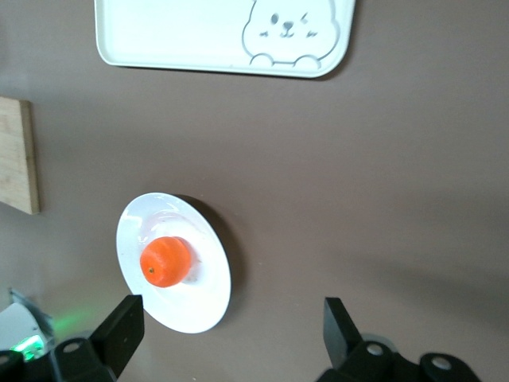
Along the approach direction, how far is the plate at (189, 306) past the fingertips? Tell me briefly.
Roughly 300 millimeters.
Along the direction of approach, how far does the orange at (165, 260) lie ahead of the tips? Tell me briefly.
260 millimeters.
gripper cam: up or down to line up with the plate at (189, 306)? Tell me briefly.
Down in the wrist-cam view.
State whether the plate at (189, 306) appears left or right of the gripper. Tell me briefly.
I'm going with left.
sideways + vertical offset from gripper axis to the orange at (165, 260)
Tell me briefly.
You'd move 114 millimeters left and 66 millimeters down.
